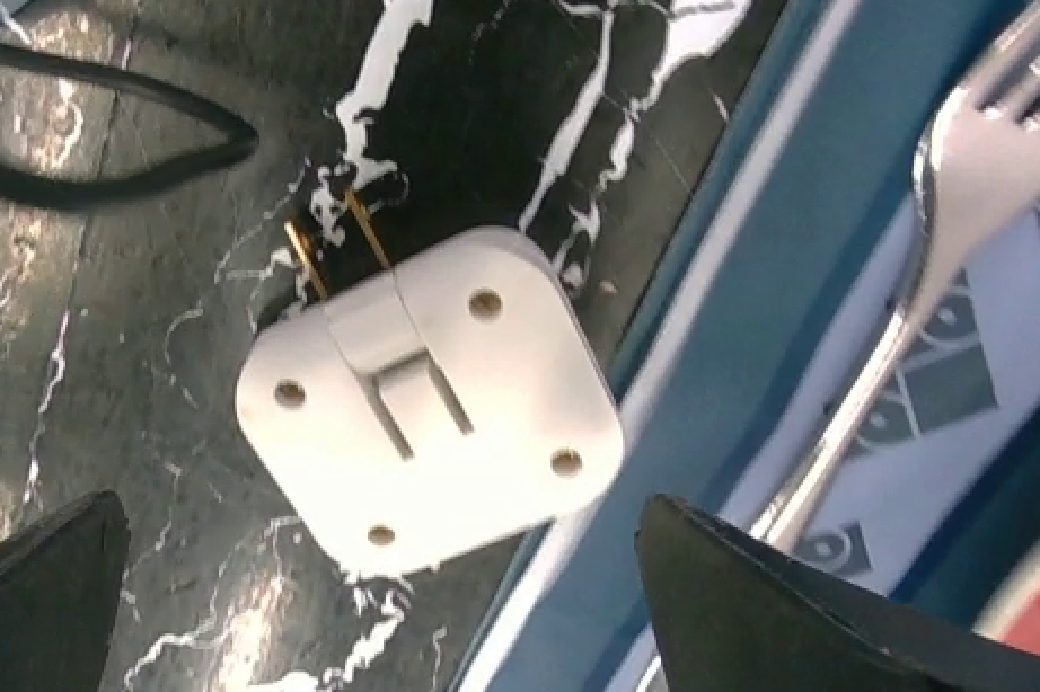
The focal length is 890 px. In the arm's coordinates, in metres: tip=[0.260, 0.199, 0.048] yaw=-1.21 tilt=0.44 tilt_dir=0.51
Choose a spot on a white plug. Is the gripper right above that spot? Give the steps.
White plug: at (427, 400)
Where the gripper would land: (389, 450)
Gap right in the picture ≈ 0.007 m
Gap up in the picture ≈ 0.011 m
Picture right, in the arm's axes = (cos(yaw), sin(yaw)) = (cos(-1.21), sin(-1.21)) = (0.353, -0.936)
Picture up, in the arm's axes = (-sin(yaw), cos(yaw)) = (0.936, 0.353)
Move = gap right × picture right + gap up × picture up = 0.007 × (0.353, -0.936) + 0.011 × (0.936, 0.353) = (0.013, -0.003) m
Target = tip + move = (0.260, 0.199) + (0.013, -0.003) = (0.273, 0.196) m
Length of the move = √(0.013² + (-0.003)²) = 0.013 m
Lined up (within 0.02 m)? 0.013 < 0.02, so yes
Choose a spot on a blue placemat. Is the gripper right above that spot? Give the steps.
Blue placemat: at (720, 433)
Where the gripper would land: (389, 450)
Gap right in the picture ≈ 0.067 m
Gap up in the picture ≈ -0.002 m
Picture right, in the arm's axes = (cos(yaw), sin(yaw)) = (cos(-1.21), sin(-1.21)) = (0.353, -0.936)
Picture up, in the arm's axes = (-sin(yaw), cos(yaw)) = (0.936, 0.353)
Move = gap right × picture right + gap up × picture up = 0.067 × (0.353, -0.936) + (-0.002) × (0.936, 0.353) = (0.022, -0.063) m
Target = tip + move = (0.260, 0.199) + (0.022, -0.063) = (0.282, 0.136) m
Length of the move = √(0.022² + (-0.063)²) = 0.067 m
Lined up (within 0.02 m)? 0.067 ≥ 0.02, so no
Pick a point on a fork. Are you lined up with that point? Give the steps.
Fork: at (923, 276)
Where the gripper would land: (389, 450)
Gap right in the picture ≈ 0.098 m
Gap up in the picture ≈ 0.033 m
Picture right, in the arm's axes = (cos(yaw), sin(yaw)) = (cos(-1.21), sin(-1.21)) = (0.353, -0.936)
Picture up, in the arm's axes = (-sin(yaw), cos(yaw)) = (0.936, 0.353)
Move = gap right × picture right + gap up × picture up = 0.098 × (0.353, -0.936) + 0.033 × (0.936, 0.353) = (0.065, -0.080) m
Target = tip + move = (0.260, 0.199) + (0.065, -0.080) = (0.325, 0.119) m
Length of the move = √(0.065² + (-0.080)²) = 0.103 m
Lined up (within 0.02 m)? 0.103 ≥ 0.02, so no
